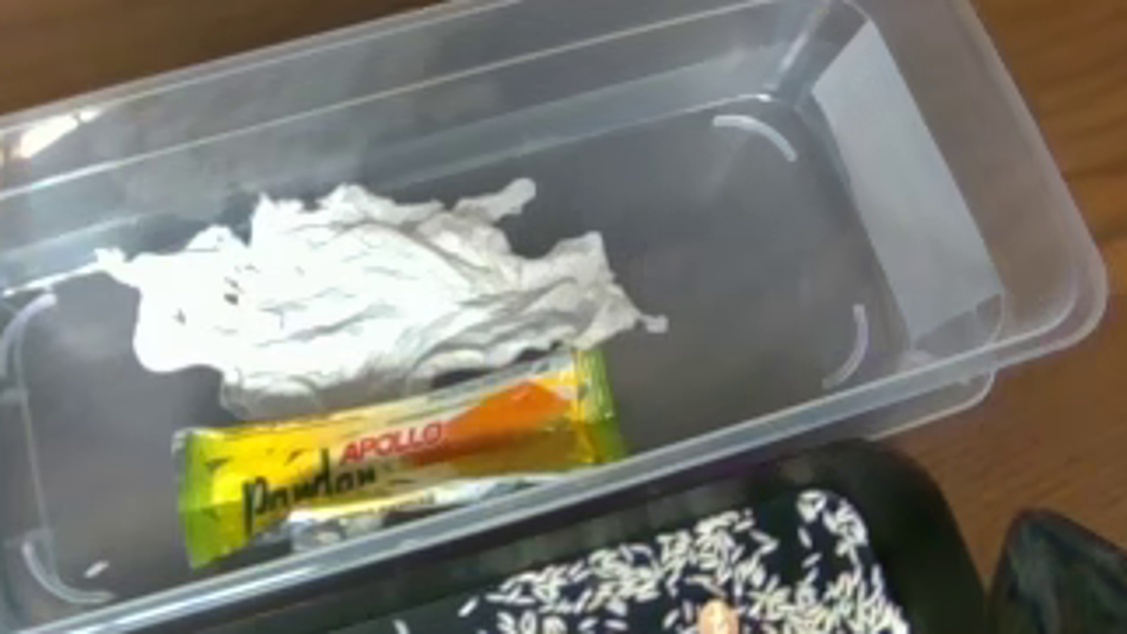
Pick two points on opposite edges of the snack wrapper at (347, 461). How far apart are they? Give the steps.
True size ≈ 13.5 cm
Edges: (179, 501), (611, 399)
Size in the image = √((611 − 179)² + (501 − 399)²) = 444 px
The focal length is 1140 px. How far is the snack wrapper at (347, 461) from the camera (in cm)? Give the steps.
Depth = focal length × true size / size in the image = 1140 × 13.5 / 444 = 34.7 cm
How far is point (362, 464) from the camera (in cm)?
34.2
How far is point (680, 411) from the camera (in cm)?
37.1
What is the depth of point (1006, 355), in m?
0.286
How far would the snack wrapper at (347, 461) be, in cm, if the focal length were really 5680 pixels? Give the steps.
Depth = focal length × true size / size in the image = 5680 × 13.5 / 444 = 172.7 cm
